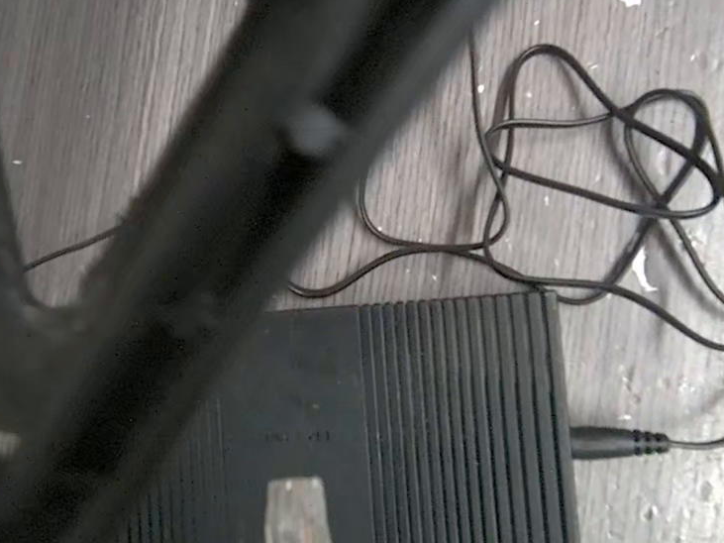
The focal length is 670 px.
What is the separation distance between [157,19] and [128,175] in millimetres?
50

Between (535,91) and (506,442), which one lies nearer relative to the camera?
(506,442)

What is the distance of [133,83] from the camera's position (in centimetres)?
21.3

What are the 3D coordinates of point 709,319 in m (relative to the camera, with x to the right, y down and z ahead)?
(0.097, 0.013, 0.199)

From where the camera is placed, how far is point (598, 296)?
19.9 centimetres

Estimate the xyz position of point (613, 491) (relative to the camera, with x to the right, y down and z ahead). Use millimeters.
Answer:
(70, 58, 197)

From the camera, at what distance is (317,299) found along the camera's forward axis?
0.205 metres

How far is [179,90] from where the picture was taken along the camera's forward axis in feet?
0.696

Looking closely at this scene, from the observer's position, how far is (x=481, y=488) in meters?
0.172

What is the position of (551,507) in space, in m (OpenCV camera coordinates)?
(0.046, 0.055, 0.171)

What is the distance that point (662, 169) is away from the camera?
0.203 metres

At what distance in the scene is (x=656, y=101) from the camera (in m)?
0.205

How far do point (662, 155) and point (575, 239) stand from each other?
0.109 ft

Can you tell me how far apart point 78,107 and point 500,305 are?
0.148m

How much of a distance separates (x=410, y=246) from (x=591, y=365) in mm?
61

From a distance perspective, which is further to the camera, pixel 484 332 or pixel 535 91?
pixel 535 91

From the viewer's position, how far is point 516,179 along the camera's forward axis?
20.5 cm

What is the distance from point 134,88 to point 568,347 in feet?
0.510

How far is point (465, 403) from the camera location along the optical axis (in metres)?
0.174

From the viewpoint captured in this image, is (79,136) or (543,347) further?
(79,136)

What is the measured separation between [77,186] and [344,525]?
0.131 metres
